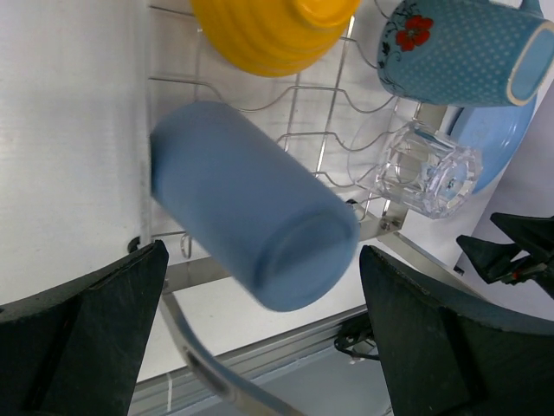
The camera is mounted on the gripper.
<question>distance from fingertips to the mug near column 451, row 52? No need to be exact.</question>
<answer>About 20 cm</answer>
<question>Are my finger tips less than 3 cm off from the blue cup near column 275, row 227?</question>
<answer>Yes</answer>
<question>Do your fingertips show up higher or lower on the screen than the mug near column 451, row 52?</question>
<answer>Lower</answer>
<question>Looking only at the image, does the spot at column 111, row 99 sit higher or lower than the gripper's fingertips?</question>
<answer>Higher</answer>
